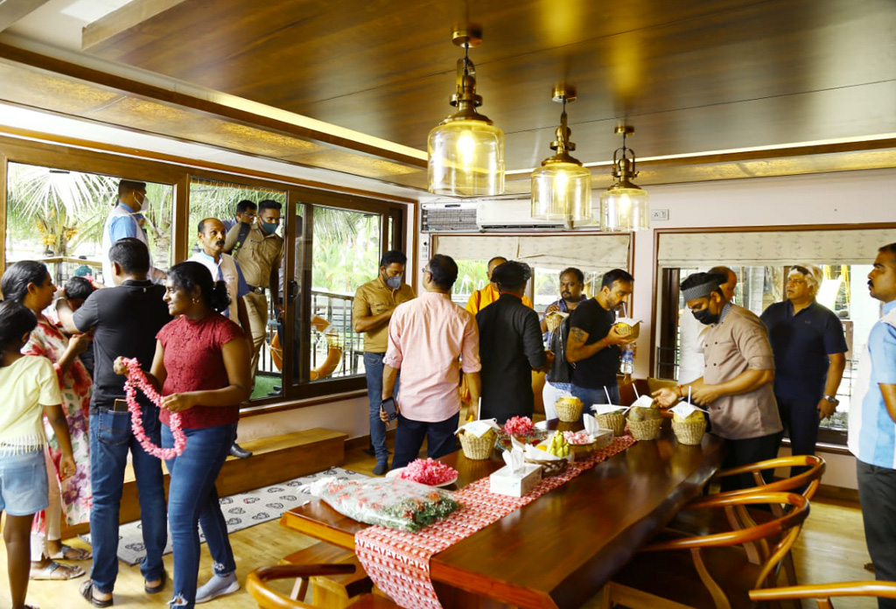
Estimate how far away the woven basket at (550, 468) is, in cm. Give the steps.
Endpoints: (526, 462), (567, 460)
Real size ≈ 15.7 cm
Apparent size = √((567 - 526)² + (462 - 460)²) = 41 px
Focal length ≈ 620 px
Distance from the camera = focal length · real size / apparent size = 620 · 15.7 / 41 = 237.4 cm
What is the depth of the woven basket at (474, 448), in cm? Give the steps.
Endpoints: (458, 439), (496, 439)
Real size ≈ 15.2 cm
Apparent size = 496 - 458 = 38 px
Distance from the camera = focal length · real size / apparent size = 620 · 15.2 / 38 = 248.0 cm
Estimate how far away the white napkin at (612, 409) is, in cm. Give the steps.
Endpoints: (591, 409), (629, 408)
Real size ≈ 19.0 cm
Apparent size = √((629 - 591)² + (409 - 408)²) = 38 px
Distance from the camera = focal length · real size / apparent size = 620 · 19.0 / 38 = 310.0 cm
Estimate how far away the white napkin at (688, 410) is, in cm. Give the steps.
Endpoints: (668, 410), (708, 412)
Real size ≈ 18.7 cm
Apparent size = √((708 - 668)² + (412 - 410)²) = 40 px
Distance from the camera = focal length · real size / apparent size = 620 · 18.7 / 40 = 289.9 cm
